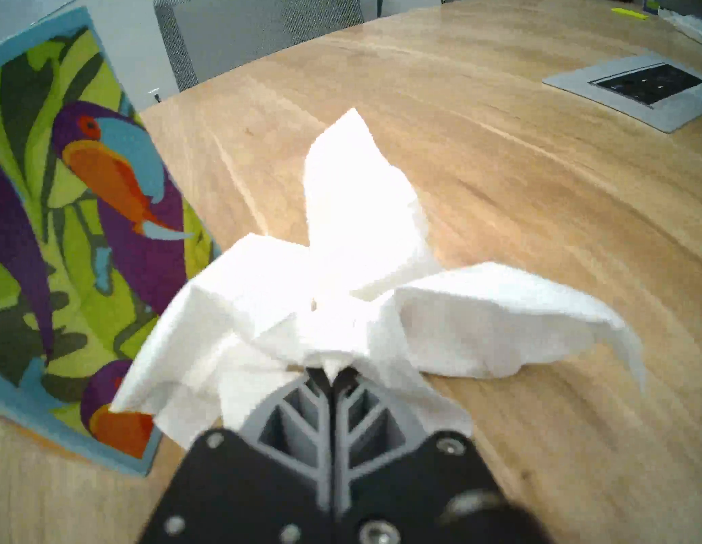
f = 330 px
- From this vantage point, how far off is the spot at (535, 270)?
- 135mm.
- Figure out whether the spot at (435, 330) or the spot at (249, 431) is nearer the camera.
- The spot at (249, 431).
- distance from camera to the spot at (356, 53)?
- 438mm.
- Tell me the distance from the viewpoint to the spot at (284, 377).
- 110mm.
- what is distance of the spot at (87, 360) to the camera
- 85mm.
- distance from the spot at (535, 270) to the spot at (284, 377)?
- 110mm.
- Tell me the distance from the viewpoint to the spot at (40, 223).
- 74mm.
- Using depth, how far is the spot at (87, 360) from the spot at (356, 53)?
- 489mm.
